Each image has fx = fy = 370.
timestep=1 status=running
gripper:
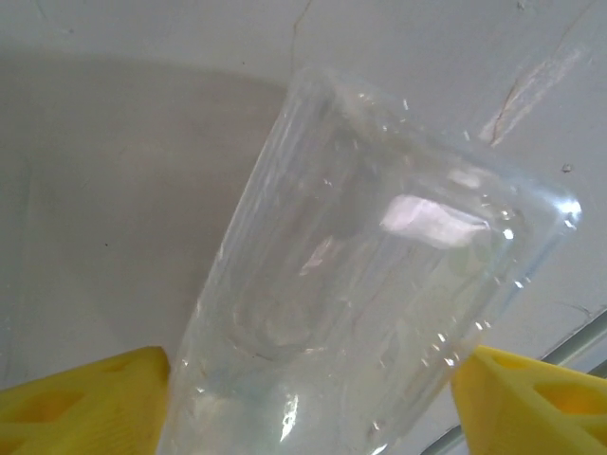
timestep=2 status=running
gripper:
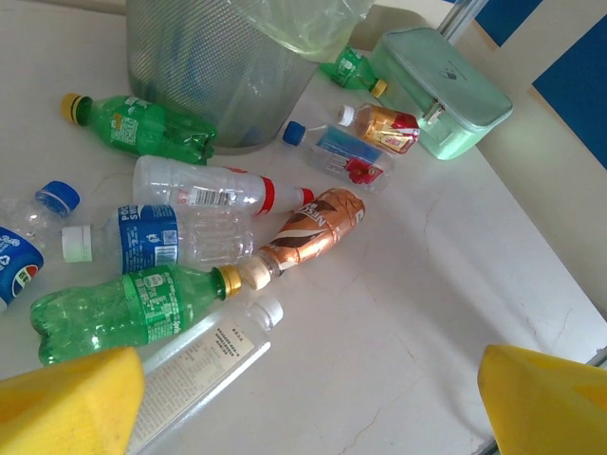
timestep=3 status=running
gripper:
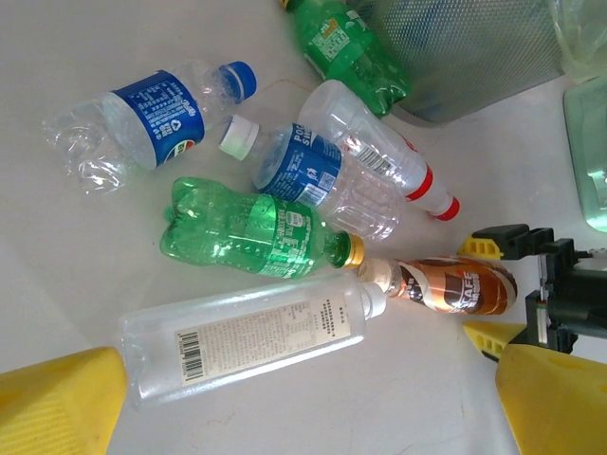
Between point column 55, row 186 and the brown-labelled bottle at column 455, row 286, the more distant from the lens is the brown-labelled bottle at column 455, row 286.
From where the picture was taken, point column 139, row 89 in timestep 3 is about 9.4 inches away.
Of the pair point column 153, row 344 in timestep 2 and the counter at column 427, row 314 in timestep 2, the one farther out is the counter at column 427, row 314 in timestep 2.
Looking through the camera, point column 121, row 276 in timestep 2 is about 11.6 inches away.
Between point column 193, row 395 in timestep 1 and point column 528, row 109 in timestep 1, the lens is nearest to point column 528, row 109 in timestep 1.
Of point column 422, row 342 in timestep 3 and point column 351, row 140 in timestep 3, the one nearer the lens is point column 351, row 140 in timestep 3.
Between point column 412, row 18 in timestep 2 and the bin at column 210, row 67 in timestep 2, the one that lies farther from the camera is point column 412, row 18 in timestep 2.
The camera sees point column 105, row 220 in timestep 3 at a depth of 10.4 inches.
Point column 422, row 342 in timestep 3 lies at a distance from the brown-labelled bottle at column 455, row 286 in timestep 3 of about 3.0 inches.
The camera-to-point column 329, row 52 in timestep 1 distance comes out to 4.1 inches.
